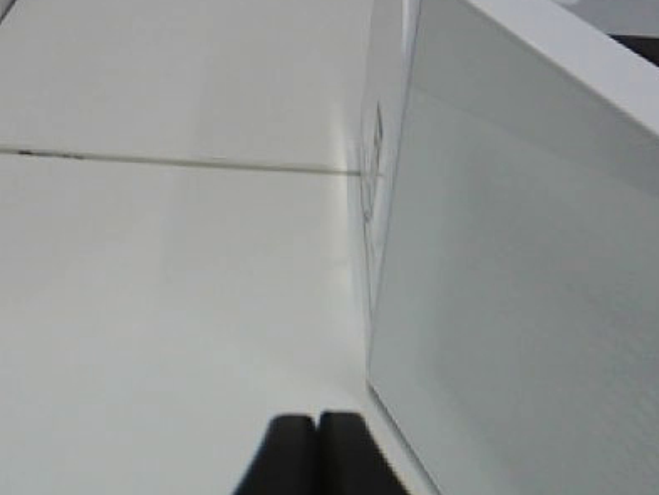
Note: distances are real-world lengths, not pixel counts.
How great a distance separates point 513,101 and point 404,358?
17.1 cm

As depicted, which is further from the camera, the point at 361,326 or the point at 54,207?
the point at 54,207

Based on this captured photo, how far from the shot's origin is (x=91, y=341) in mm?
509

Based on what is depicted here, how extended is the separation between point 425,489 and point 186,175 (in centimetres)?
32.7

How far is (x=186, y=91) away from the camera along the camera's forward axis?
754 millimetres

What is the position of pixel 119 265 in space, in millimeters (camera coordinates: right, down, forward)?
(-144, 13, 566)

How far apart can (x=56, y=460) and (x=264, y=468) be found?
1.242 feet

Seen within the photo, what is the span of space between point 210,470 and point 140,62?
471mm

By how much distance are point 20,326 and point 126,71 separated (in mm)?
335

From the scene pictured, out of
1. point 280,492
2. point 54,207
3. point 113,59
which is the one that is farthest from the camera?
point 113,59

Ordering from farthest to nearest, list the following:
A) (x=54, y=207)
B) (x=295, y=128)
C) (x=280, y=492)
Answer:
1. (x=295, y=128)
2. (x=54, y=207)
3. (x=280, y=492)

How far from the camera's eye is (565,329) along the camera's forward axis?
0.306m

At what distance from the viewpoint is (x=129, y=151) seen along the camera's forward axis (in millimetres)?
671

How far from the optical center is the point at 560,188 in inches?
11.47

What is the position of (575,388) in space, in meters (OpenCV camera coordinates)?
(0.091, 0.052, 0.308)

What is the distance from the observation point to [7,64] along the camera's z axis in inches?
30.36

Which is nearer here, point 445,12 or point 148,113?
point 445,12

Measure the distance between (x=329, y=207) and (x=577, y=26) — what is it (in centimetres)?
34.7

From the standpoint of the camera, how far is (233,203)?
24.70 inches

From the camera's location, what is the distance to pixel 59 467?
43.7 centimetres

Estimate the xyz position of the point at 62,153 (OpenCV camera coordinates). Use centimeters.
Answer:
(-21.5, -7.6, 66.7)

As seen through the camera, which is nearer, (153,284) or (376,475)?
(376,475)

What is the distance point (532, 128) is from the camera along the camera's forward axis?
11.71 inches
